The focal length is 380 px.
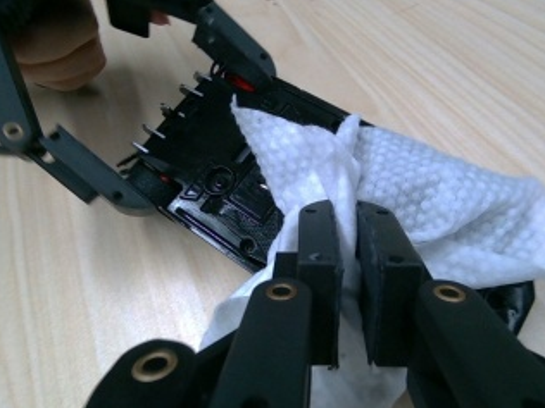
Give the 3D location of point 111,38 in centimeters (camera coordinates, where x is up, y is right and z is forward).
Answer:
(11.4, -11.1, 26.8)

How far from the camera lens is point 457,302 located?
0.061 metres

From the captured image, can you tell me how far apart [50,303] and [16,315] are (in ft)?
0.045

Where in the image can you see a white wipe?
[421, 197]

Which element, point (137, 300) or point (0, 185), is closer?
point (137, 300)

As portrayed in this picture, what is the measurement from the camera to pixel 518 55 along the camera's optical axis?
0.615ft

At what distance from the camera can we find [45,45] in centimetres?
16.6

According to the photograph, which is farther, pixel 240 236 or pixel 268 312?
pixel 240 236

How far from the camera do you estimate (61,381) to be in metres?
0.138

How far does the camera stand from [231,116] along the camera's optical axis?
152 mm

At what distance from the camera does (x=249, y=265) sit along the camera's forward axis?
0.394 feet

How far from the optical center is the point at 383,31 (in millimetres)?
219

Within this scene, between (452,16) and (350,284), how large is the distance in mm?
207

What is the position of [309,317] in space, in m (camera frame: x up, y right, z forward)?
(-0.018, 0.006, 0.060)

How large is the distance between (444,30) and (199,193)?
0.574 feet

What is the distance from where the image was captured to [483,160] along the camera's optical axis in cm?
15.5

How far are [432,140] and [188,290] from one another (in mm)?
124
